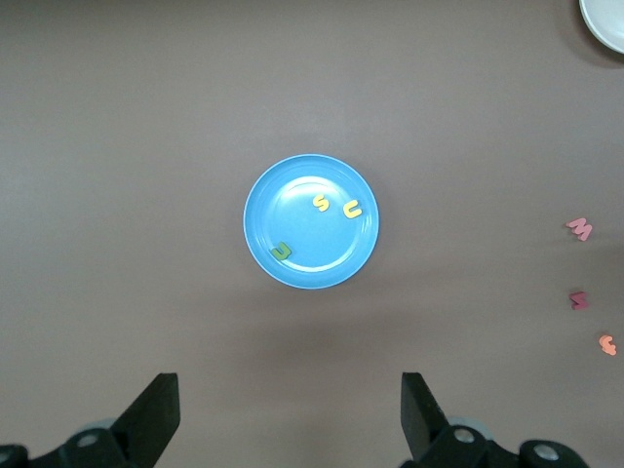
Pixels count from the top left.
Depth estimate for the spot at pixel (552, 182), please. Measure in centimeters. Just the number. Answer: 56.1
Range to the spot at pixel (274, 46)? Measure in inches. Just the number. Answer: 21.8
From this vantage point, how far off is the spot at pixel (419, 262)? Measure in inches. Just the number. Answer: 22.8
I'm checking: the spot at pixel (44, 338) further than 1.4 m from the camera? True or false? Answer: false
